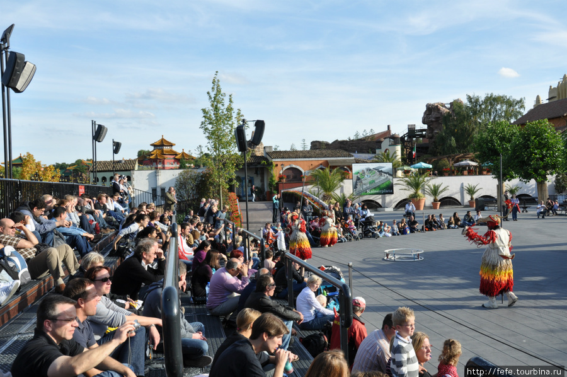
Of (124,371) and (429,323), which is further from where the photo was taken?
(429,323)

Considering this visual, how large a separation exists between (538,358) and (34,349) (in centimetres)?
645

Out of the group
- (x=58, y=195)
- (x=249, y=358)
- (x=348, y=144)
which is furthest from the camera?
(x=348, y=144)

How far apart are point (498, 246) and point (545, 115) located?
179ft

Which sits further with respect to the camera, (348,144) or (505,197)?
(348,144)

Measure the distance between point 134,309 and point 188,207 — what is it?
2461cm

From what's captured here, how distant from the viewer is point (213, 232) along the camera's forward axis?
42.0ft

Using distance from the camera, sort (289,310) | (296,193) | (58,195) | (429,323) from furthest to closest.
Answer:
(296,193) → (58,195) → (429,323) → (289,310)

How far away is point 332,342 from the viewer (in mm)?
5121

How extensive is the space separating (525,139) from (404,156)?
26.5 meters

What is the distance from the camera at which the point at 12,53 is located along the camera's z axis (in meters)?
9.49

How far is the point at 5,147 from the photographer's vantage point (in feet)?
35.2

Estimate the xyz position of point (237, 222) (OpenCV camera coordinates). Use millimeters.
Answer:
(-2301, 1706, 23578)

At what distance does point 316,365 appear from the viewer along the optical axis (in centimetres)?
285

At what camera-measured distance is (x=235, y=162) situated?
25281mm

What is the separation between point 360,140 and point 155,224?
211ft

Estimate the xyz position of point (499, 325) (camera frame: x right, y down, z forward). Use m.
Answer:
(3.78, 2.40, 8.32)

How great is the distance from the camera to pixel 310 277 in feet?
21.4

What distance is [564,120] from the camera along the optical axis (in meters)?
53.3

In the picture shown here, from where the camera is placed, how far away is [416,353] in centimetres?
473

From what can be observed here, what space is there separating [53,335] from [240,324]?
1480 millimetres

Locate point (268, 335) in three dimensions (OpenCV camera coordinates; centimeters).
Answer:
(-12, 111, 358)

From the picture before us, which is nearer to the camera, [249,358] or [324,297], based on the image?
[249,358]
